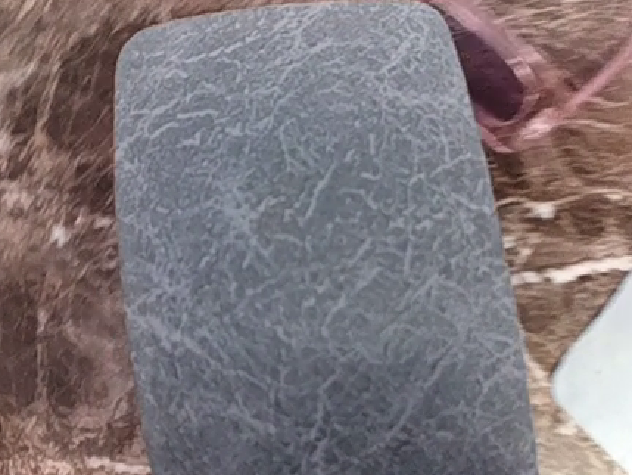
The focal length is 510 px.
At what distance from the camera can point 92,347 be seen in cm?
17.1

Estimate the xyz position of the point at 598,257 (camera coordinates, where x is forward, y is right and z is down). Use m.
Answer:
(0.168, 0.105, 0.007)

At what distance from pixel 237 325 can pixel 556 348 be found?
134 millimetres

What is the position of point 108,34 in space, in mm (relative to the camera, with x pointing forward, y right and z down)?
(184, -85, -82)

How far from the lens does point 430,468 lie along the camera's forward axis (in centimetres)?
7.4

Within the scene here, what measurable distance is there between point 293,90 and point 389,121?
18 millimetres

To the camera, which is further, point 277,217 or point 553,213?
point 553,213

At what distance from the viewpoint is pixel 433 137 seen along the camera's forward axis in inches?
3.37

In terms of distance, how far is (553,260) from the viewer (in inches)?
6.64

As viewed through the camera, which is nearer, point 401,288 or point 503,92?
point 401,288

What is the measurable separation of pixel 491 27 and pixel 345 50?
119mm

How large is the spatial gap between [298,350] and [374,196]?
0.028 meters

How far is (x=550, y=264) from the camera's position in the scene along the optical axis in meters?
0.169

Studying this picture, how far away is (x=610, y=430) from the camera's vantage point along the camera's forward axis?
0.527ft

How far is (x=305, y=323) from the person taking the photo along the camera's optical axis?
7.9 centimetres

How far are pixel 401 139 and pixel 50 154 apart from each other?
152mm

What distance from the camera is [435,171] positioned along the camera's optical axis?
84mm

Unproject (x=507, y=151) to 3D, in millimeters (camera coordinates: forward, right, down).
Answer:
(173, 69, -32)

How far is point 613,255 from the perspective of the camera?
0.551 ft

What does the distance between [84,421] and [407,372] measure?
144 millimetres

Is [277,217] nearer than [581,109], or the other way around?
[277,217]
